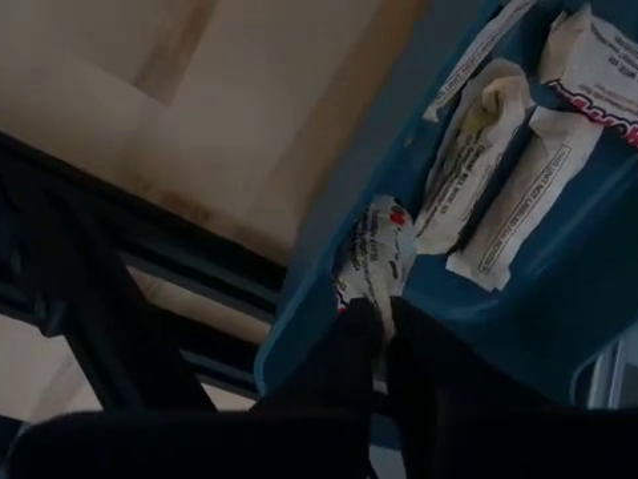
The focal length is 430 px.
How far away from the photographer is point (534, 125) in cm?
16.4

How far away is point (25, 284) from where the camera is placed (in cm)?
14.0

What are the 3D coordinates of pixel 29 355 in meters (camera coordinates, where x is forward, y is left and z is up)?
(0.236, 0.157, -0.063)

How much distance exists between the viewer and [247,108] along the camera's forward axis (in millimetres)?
164

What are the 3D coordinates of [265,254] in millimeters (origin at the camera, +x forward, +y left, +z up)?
(204, 25, -7)

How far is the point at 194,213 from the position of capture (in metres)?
0.19

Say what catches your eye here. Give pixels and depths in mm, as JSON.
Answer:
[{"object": "pale wrapped bar", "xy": [375, 253], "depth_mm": 111}]

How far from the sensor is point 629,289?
170mm

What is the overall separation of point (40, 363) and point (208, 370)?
10.1 cm

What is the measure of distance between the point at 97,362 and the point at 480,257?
15.2cm

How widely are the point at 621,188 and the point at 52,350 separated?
291 mm

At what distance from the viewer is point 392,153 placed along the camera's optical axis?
89 mm

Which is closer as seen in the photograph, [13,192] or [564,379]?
[13,192]

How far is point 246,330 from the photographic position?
0.23 m

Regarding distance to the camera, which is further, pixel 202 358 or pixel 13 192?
pixel 202 358

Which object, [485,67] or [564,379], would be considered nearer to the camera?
[485,67]

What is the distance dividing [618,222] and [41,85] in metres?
0.24

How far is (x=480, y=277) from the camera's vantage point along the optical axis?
194 mm
